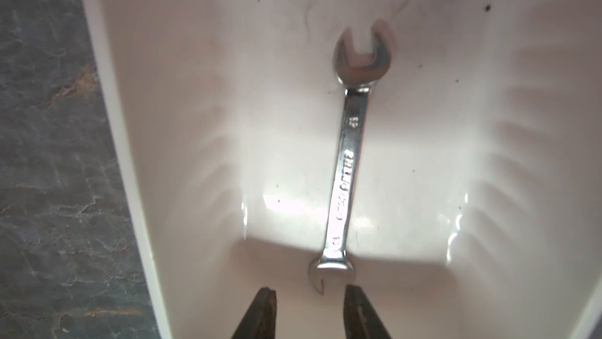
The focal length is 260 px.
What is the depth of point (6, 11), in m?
0.142
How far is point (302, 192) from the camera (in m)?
0.155
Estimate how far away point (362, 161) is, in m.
0.146
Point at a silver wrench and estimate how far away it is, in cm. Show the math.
Pixel: (347, 169)
Endpoints: (336, 273), (362, 54)
Size in pixels = √((362 - 336)² + (273 - 54)²) = 221 px
True size ≈ 12.4 cm
Distance from the camera = focal length · true size / size in pixels = 260 · 12.4 / 221 = 14.6 cm
